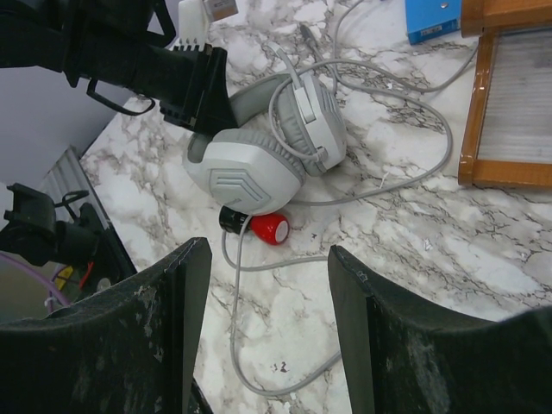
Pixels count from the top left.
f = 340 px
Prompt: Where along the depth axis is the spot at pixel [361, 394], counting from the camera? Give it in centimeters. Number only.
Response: 8.7

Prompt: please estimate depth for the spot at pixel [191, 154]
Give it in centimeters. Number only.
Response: 36.3

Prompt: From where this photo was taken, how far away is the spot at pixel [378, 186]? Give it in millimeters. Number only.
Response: 355

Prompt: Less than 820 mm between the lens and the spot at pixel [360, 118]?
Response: Yes

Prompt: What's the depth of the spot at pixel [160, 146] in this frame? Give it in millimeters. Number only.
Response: 565

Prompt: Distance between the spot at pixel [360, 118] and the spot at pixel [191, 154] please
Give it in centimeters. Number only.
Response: 19.9

